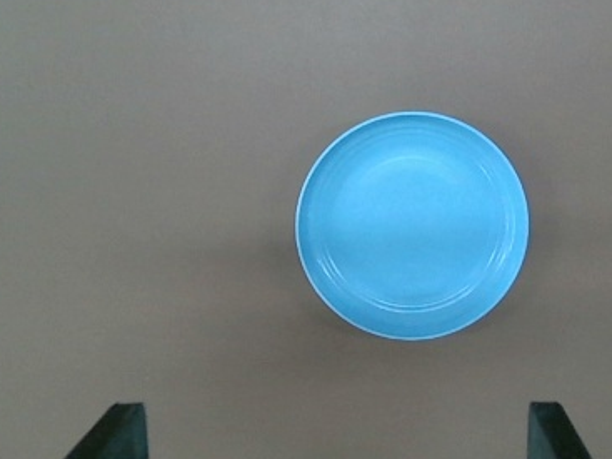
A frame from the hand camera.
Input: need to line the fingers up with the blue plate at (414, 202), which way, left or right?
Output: right
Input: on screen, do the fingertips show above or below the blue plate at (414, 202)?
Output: below
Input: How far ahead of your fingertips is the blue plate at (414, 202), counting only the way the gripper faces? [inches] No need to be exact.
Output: 16 in
